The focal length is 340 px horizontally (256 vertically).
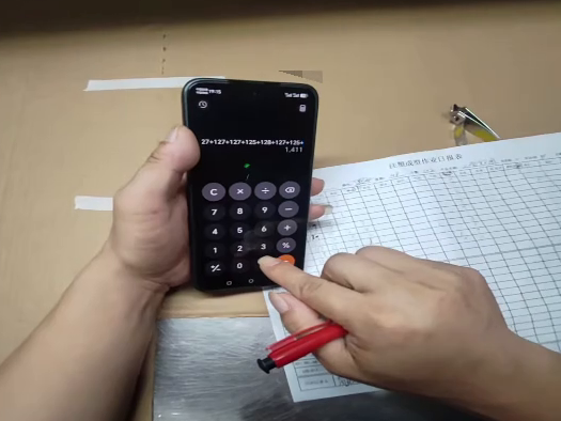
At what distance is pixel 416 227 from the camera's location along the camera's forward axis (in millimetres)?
262

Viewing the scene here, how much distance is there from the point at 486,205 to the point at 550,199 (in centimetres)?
4.7

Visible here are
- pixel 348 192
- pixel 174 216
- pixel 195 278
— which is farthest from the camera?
pixel 348 192

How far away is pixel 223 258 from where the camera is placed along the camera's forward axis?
0.695 feet

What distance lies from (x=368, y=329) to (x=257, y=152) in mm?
137

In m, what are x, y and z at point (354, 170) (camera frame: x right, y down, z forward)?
(0.055, -0.040, 0.282)

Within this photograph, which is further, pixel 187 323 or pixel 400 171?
pixel 400 171

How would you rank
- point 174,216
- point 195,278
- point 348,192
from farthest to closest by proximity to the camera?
1. point 348,192
2. point 195,278
3. point 174,216

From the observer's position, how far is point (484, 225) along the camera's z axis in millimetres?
266

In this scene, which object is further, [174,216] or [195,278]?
[195,278]

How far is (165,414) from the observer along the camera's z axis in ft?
0.655

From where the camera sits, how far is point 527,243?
0.263 metres

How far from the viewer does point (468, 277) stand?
0.172m

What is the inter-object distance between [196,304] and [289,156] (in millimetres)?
149

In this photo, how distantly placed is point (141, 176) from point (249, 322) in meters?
0.156

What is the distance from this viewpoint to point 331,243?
10.10 inches

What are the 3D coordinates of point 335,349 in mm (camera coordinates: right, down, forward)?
(28, 94, 168)

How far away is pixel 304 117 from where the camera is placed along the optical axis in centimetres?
21.0

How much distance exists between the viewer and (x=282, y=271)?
192mm

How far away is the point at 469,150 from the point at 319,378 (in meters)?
0.250

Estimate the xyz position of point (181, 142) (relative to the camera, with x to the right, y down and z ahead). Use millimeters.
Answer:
(-46, -42, 157)

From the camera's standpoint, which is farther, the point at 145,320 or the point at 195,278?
the point at 195,278

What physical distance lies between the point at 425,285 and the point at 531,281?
0.139 m
